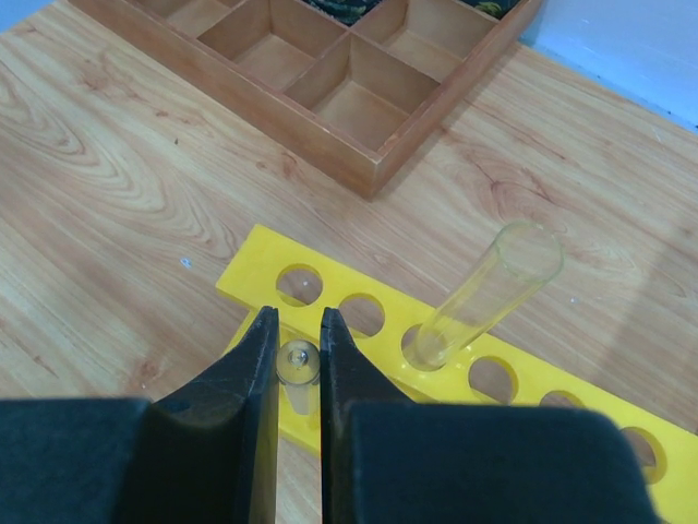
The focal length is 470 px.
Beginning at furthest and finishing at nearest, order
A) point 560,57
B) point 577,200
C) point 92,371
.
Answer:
point 560,57 → point 577,200 → point 92,371

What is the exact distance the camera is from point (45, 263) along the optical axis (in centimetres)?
30.5

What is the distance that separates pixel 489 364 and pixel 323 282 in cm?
8.4

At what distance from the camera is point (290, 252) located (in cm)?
22.4

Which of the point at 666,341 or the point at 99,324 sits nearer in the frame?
the point at 99,324

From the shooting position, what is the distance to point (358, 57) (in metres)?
0.368

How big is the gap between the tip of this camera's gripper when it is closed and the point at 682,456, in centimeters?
17.0

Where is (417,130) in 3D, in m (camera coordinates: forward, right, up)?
(0.339, 0.048, 0.094)

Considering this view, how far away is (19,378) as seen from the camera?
0.895 ft

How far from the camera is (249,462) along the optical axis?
75 millimetres

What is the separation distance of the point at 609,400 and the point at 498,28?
0.945 ft

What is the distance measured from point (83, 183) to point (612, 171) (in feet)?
1.328

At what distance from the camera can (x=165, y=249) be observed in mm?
317

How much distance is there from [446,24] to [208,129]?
0.712ft

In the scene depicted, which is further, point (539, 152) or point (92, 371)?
point (539, 152)

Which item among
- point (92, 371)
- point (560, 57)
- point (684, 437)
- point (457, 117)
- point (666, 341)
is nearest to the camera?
point (684, 437)

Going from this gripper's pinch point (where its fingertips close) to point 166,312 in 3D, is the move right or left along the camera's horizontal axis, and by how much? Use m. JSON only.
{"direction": "left", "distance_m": 0.105}

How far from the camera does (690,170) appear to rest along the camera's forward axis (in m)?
0.384

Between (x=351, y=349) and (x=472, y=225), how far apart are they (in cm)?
26.0

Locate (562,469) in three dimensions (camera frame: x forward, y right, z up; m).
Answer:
(0.031, 0.014, -0.014)

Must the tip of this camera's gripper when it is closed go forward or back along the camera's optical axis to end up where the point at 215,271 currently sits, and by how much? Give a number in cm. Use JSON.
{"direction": "forward", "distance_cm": 16.5}

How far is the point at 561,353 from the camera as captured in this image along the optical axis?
1.017 feet

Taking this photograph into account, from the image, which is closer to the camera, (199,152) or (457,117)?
(199,152)

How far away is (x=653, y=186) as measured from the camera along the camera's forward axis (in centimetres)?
37.4

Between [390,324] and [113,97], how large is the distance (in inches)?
12.16

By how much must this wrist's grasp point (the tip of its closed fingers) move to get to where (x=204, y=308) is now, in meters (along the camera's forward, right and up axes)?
(0.153, -0.080, -0.012)

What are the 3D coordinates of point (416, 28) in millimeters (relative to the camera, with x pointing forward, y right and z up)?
(416, 59, 206)
